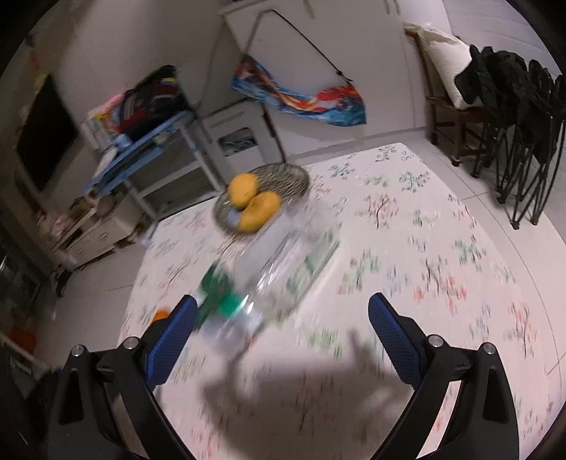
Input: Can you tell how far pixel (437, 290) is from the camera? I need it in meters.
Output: 0.149
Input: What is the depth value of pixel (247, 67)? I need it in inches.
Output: 30.2
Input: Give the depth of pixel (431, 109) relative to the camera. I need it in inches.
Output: 34.1
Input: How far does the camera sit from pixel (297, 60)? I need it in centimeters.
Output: 77.1
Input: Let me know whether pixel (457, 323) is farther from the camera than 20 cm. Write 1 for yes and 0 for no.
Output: 0
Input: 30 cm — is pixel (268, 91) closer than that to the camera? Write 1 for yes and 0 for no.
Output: 0
